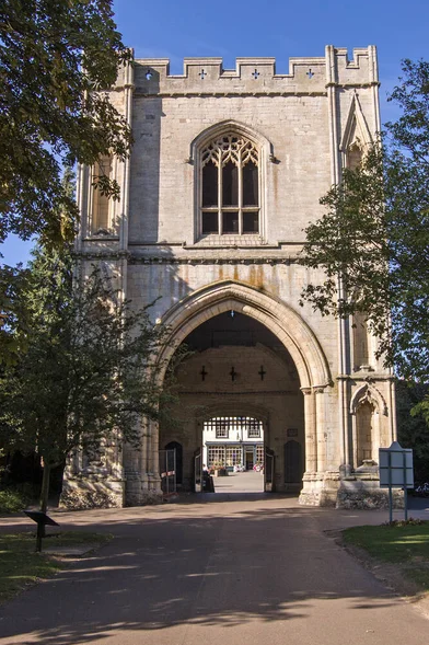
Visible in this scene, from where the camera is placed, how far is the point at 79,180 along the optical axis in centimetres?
2348

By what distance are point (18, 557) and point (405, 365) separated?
6.45m

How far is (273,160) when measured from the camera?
78.9 ft

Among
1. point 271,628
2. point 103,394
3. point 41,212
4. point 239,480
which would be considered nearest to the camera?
point 271,628

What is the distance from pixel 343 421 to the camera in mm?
21793

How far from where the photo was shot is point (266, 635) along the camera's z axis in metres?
6.28

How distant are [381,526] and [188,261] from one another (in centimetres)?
1124

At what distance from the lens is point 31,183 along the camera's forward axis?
10.0 m

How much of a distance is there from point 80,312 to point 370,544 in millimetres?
7024

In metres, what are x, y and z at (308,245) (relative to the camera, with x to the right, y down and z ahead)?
(1.65, -1.35, 12.56)

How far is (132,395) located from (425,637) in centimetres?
868

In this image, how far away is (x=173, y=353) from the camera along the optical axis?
22.9 metres

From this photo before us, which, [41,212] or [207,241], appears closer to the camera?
[41,212]

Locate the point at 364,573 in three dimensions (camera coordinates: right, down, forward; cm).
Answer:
(204, 340, 968)

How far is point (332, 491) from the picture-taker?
21632mm

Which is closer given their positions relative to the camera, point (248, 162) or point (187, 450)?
point (248, 162)

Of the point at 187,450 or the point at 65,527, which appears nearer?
the point at 65,527

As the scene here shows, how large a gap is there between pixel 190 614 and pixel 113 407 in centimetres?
705

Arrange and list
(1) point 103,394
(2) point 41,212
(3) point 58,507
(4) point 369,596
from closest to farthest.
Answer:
(4) point 369,596, (2) point 41,212, (1) point 103,394, (3) point 58,507

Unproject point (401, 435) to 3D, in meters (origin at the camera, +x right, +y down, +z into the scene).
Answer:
(7.30, 4.41, 27.92)

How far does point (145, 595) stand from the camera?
809 cm

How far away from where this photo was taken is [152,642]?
606 cm

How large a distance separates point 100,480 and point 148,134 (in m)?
11.6
